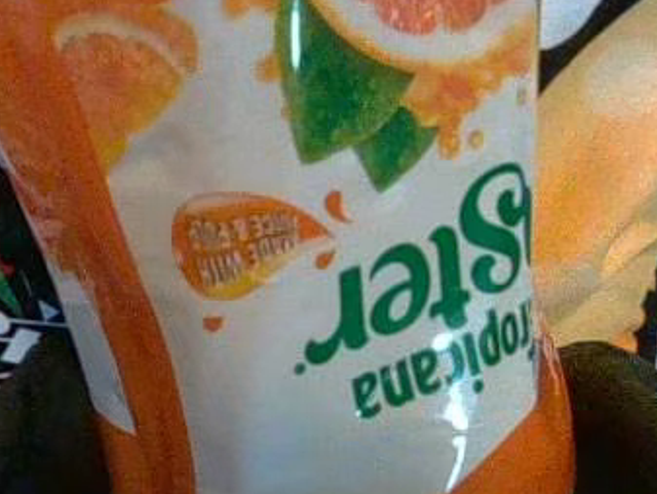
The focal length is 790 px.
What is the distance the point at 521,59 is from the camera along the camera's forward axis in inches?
2.62

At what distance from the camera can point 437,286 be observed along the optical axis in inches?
2.49

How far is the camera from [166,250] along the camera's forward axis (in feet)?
0.194

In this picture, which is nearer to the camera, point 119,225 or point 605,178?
point 119,225

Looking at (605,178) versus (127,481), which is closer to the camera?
(127,481)

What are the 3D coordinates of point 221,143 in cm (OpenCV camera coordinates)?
(-0.8, -0.7, 5.8)

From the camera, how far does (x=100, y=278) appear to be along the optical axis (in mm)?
62

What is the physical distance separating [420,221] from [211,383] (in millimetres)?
21

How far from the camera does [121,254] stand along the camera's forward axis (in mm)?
60

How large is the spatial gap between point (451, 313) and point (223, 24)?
28mm

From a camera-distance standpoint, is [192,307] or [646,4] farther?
[646,4]

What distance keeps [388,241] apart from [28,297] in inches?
1.84

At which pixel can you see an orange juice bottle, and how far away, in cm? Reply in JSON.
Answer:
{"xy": [324, 241], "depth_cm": 6.0}

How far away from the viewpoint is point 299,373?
60 millimetres

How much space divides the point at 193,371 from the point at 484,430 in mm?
25

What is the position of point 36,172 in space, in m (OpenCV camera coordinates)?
(-0.024, -0.006, 0.063)

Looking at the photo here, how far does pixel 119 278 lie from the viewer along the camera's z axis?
0.061 m

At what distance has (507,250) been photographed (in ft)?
0.217
